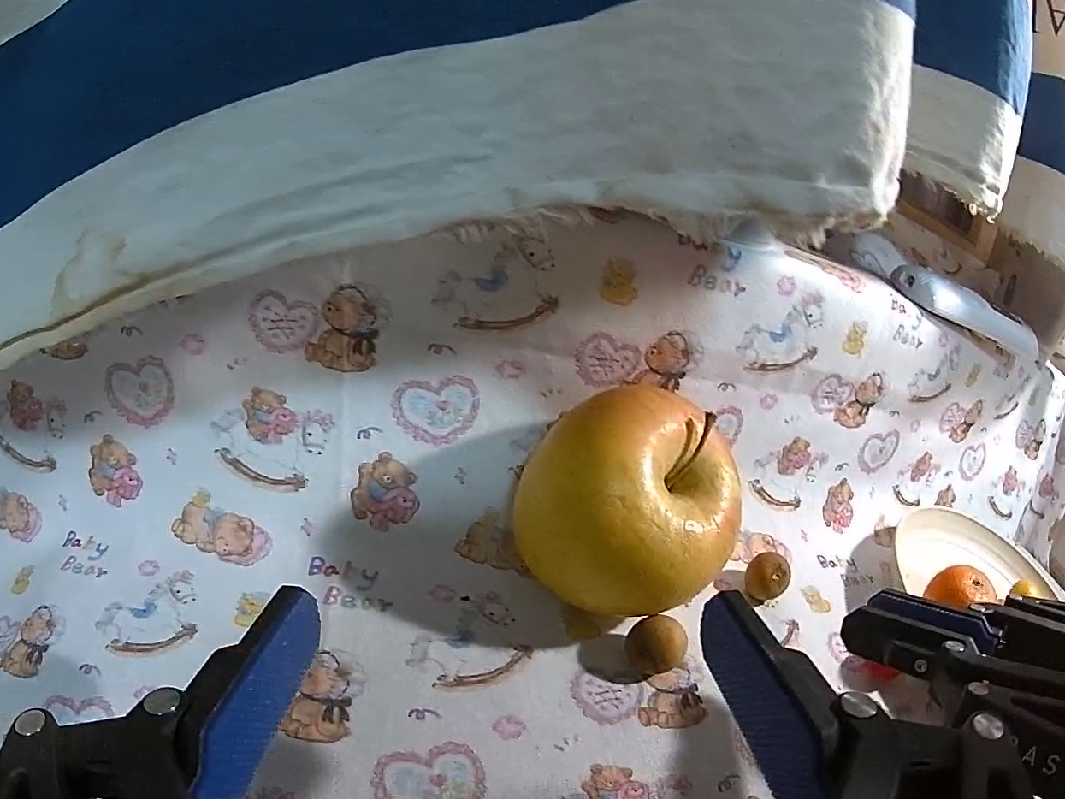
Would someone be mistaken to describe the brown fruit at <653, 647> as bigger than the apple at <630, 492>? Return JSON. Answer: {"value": "yes"}
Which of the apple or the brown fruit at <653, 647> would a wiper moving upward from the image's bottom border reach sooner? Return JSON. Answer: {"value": "the brown fruit"}
